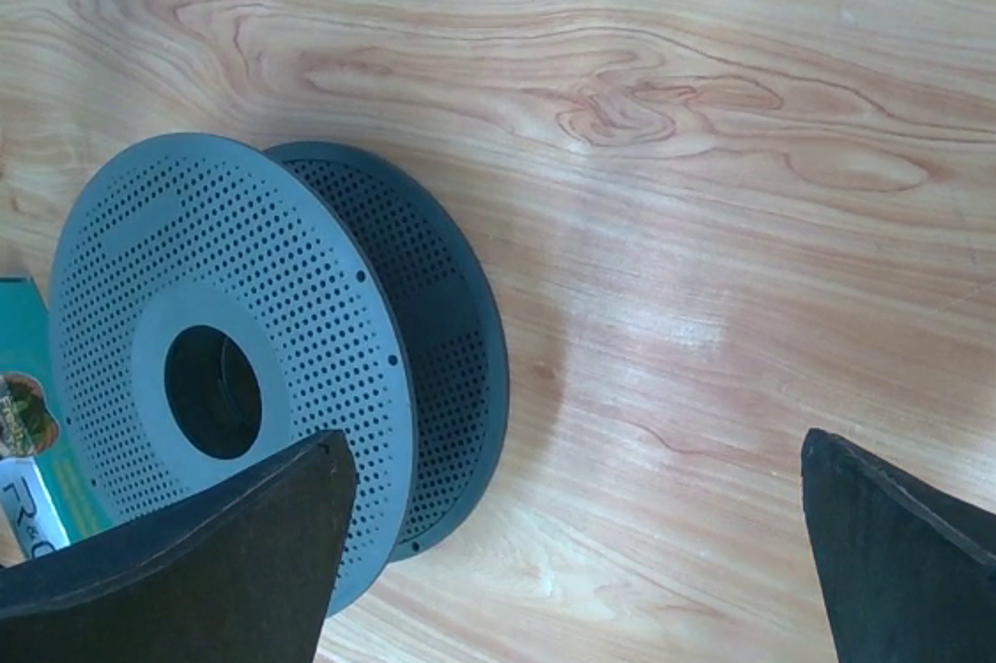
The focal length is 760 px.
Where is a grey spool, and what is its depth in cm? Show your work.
Position in the image: (404, 230)
Edge pixels: (357, 149), (470, 512)
Span in pixels = sqrt((470 - 357)^2 + (512 - 149)^2) = 380 px
Real span ≈ 16.4 cm
Distance from the camera = focal length * real span / span in pixels = 760 * 16.4 / 380 = 32.8 cm
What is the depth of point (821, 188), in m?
0.25
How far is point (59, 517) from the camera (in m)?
0.41
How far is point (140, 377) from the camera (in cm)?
31.4
